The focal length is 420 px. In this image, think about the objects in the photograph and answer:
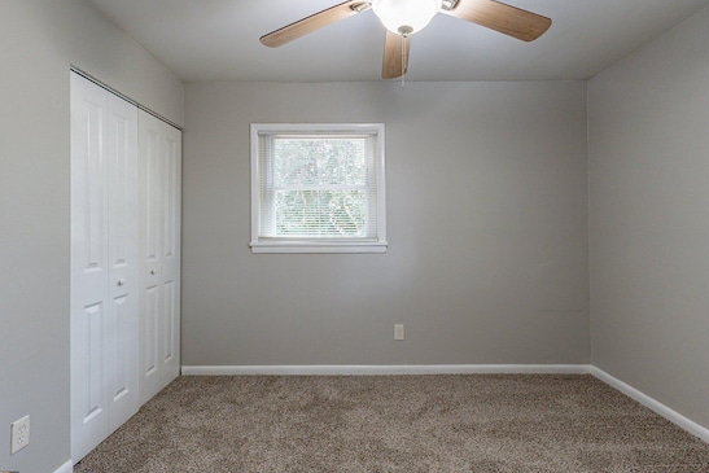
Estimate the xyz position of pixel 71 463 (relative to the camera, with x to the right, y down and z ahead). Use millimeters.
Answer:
(-1358, 1088, 2046)

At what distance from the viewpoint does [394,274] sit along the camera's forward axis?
3392mm

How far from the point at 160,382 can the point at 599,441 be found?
281cm

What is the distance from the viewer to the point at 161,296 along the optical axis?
303 centimetres

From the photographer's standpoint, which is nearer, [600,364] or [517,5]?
[517,5]

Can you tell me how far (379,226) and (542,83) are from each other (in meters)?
1.74

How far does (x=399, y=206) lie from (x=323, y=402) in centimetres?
156

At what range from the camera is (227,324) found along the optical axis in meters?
3.39

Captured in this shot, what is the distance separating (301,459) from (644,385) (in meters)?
2.25

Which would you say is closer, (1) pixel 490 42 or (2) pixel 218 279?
(1) pixel 490 42

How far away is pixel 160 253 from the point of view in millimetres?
2995

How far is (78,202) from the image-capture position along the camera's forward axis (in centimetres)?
207

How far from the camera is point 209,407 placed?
9.04ft

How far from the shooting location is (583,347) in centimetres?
340

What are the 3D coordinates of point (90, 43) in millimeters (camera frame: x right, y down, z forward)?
(-1365, -998, 2124)

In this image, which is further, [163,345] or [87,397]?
[163,345]

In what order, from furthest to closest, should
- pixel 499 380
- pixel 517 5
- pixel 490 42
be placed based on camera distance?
pixel 499 380, pixel 490 42, pixel 517 5

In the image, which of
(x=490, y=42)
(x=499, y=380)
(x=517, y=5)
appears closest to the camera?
(x=517, y=5)

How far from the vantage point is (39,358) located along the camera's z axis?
1.81 metres

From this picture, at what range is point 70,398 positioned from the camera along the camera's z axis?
205 cm

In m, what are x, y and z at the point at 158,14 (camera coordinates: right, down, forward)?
(-1.07, -1.22, 2.26)

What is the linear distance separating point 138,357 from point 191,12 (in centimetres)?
211

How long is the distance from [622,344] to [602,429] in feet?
2.61
